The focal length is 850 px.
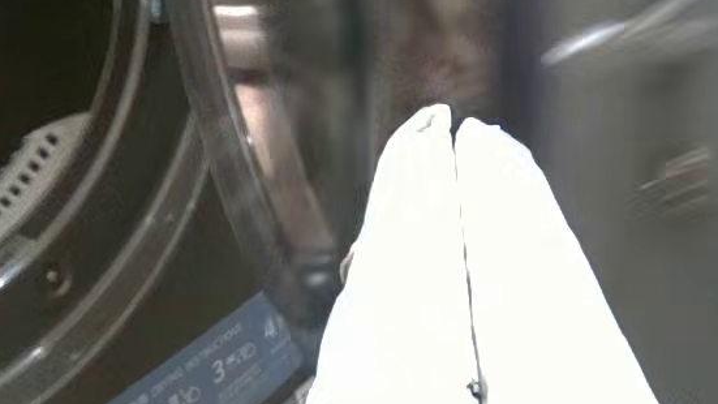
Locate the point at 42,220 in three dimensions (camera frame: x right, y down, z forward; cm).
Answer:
(-20.8, 1.2, 56.8)

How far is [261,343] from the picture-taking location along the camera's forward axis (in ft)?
2.338

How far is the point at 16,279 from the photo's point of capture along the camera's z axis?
0.554 metres

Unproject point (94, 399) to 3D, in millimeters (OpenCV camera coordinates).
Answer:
(-178, 133, 580)

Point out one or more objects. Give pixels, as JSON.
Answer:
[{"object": "blurred dryer door", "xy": [649, 47]}]

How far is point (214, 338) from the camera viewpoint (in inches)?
26.24

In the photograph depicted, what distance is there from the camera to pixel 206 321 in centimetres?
65.6

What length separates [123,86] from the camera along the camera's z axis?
59.3cm

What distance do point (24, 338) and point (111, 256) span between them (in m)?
0.079

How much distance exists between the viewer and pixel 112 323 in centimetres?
59.1

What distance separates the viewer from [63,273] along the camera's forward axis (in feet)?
1.890

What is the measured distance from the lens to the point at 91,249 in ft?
1.934
